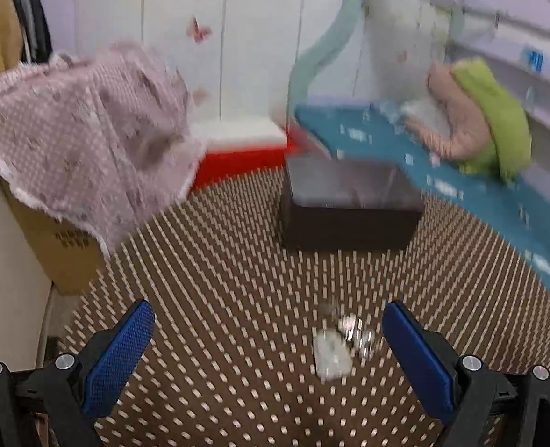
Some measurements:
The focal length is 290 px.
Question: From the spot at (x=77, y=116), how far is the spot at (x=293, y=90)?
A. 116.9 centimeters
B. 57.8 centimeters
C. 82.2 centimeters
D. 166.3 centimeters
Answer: A.

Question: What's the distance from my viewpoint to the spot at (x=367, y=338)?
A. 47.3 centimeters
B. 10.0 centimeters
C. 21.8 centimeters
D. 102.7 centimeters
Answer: C.

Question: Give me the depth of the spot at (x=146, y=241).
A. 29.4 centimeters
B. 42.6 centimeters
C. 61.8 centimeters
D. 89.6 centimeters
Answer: A.

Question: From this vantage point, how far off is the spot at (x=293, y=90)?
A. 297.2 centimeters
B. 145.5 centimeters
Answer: B.

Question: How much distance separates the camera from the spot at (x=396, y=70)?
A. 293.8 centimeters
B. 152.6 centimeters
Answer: B.

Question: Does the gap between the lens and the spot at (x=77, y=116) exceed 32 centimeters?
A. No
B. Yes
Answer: B.

